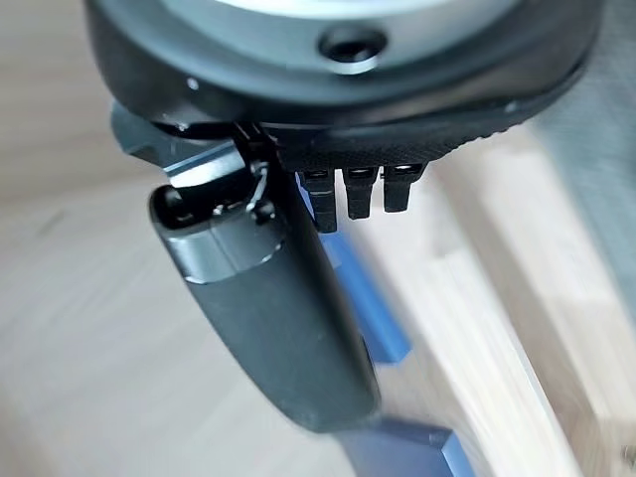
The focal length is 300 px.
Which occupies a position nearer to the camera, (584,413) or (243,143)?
(243,143)

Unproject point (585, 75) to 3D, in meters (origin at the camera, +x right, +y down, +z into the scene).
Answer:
(0.463, -0.295, 0.512)

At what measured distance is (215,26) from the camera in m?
0.040

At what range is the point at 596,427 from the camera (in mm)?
572

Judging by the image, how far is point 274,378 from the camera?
0.071 m

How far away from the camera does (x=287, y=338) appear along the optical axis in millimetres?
66

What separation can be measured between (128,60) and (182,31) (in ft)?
0.035

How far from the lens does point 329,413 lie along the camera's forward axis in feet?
0.256

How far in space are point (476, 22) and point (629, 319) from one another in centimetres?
74.3

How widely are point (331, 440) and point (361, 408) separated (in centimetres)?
49.6

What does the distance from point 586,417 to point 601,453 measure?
83 millimetres

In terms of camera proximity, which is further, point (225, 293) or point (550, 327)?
point (550, 327)

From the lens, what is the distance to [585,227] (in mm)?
539

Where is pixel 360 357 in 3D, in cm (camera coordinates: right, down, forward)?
(1.2, 2.9, 8.0)

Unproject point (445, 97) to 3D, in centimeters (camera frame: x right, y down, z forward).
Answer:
(2.0, -2.4, 4.8)

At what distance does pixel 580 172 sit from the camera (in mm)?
556

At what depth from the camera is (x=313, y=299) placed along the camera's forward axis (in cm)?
6.5

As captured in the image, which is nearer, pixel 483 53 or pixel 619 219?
pixel 483 53

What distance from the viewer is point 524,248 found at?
59.9 centimetres

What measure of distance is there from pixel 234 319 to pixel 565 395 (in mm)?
846
